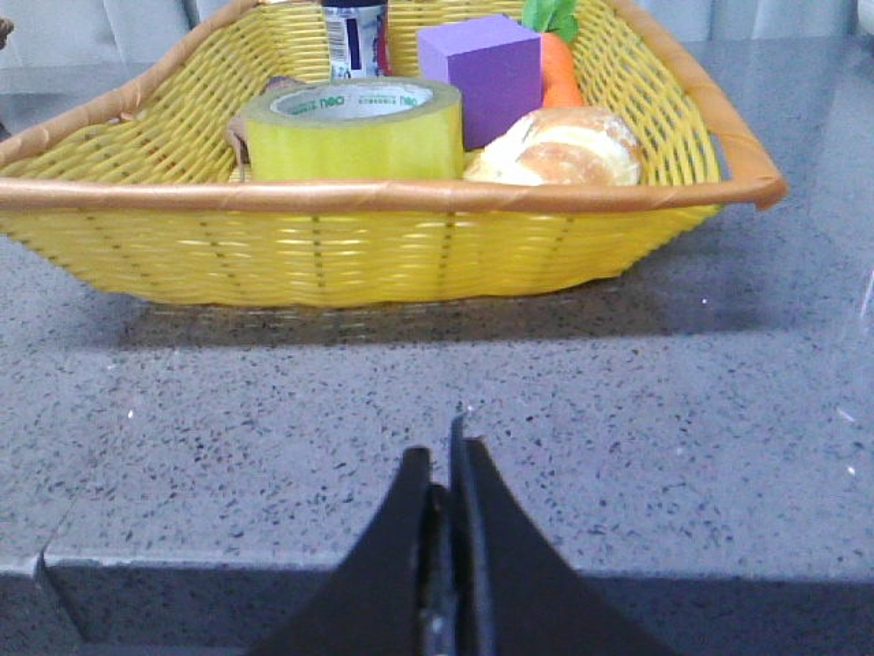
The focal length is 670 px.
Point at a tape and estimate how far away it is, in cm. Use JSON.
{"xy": [357, 130], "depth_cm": 29.8}
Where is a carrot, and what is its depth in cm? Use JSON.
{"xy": [559, 62], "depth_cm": 43.9}
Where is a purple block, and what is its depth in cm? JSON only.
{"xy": [478, 70], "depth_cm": 39.5}
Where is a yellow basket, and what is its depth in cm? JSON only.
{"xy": [411, 252], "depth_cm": 25.3}
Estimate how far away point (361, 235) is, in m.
0.244
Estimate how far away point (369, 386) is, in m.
0.239
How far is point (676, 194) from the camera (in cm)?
23.1
